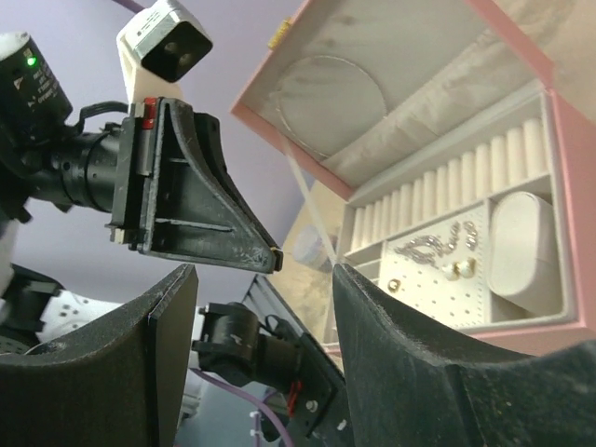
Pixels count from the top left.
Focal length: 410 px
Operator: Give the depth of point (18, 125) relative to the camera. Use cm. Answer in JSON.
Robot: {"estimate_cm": 25.0}
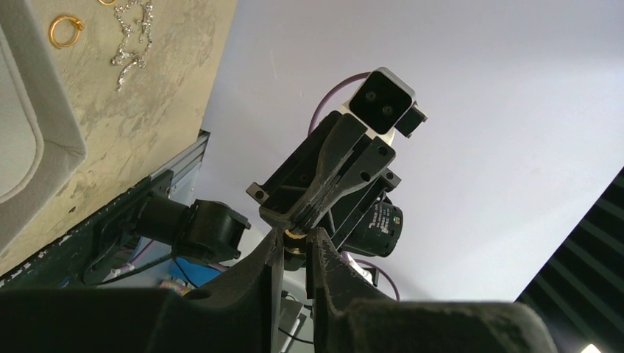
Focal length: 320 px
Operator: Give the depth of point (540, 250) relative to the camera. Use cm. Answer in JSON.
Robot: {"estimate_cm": 78.0}
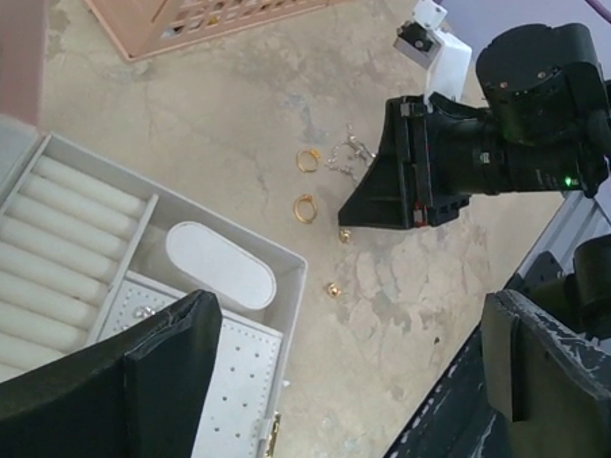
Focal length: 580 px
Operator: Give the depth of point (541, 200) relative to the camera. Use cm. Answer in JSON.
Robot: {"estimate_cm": 73.7}
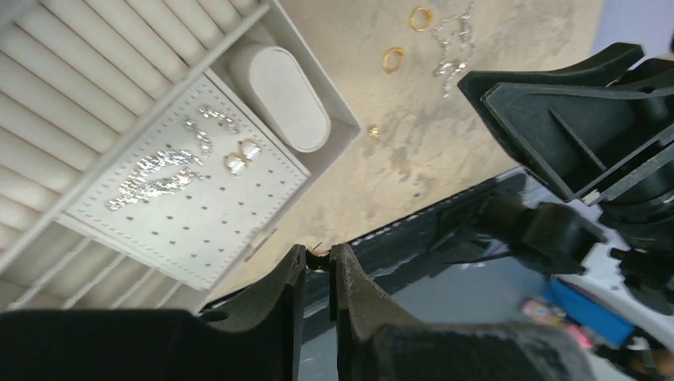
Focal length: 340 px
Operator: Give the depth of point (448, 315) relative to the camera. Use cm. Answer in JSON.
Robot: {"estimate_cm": 59.8}
